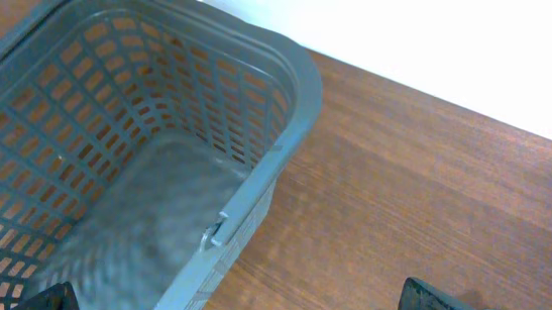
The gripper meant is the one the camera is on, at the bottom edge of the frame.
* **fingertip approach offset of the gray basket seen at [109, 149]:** 15.0 inches
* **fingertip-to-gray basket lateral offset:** 7.6 inches left
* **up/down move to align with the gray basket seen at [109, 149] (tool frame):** 3.8 inches down
